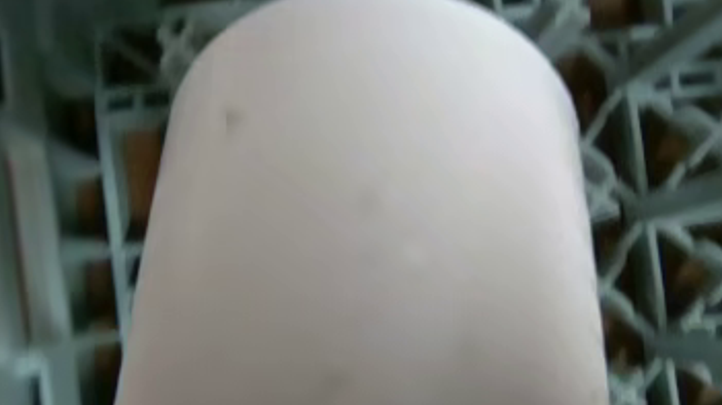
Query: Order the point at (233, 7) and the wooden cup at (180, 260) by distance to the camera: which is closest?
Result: No wooden cup in view.
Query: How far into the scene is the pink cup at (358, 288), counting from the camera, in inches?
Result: Roughly 3 inches.
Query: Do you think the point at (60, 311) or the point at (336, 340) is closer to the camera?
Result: The point at (336, 340).
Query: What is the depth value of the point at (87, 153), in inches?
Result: Roughly 10 inches.
